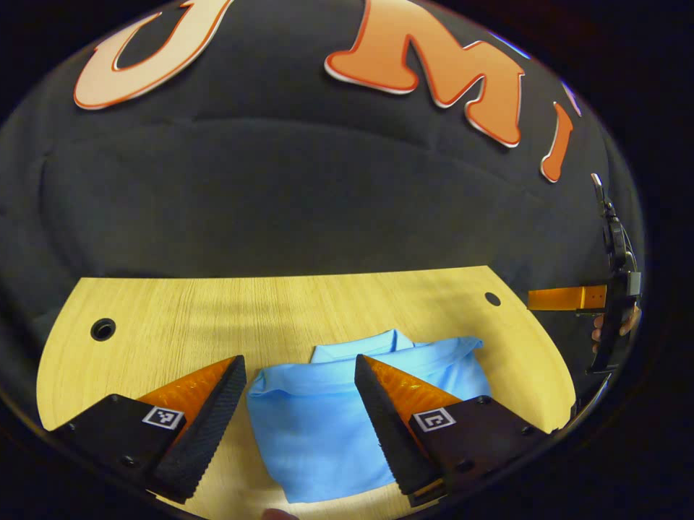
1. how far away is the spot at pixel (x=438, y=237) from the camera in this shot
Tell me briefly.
Measured from the camera, the spot at pixel (x=438, y=237) is 44.6 centimeters away.
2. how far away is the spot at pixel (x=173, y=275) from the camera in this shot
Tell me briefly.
Measured from the camera, the spot at pixel (x=173, y=275) is 33.8 centimeters away.
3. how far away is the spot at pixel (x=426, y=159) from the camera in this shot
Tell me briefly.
Measured from the camera, the spot at pixel (x=426, y=159) is 30.0 centimeters away.
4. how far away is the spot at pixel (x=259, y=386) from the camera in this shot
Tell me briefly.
Measured from the camera, the spot at pixel (x=259, y=386) is 22.6 centimeters away.
